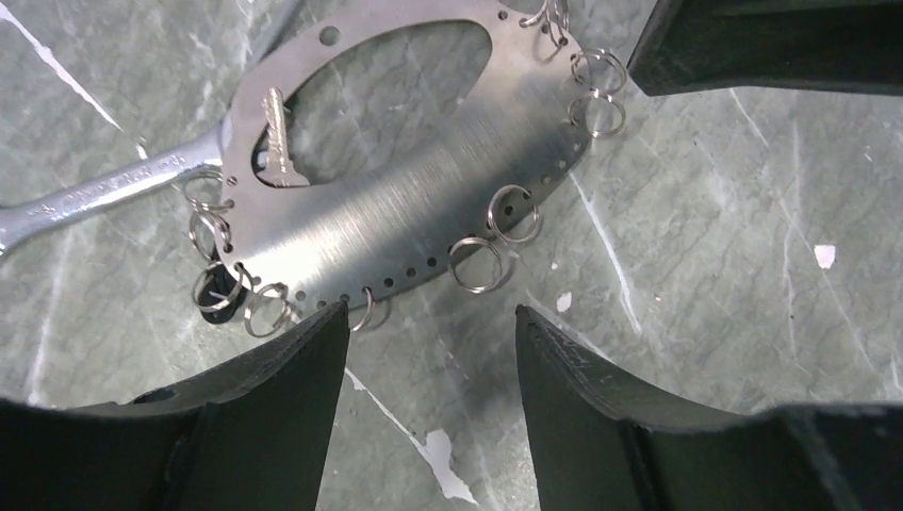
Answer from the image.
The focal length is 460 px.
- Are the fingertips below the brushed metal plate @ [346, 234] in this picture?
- yes
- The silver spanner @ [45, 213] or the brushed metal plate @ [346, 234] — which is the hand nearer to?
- the brushed metal plate
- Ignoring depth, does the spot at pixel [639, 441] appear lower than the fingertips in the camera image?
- yes
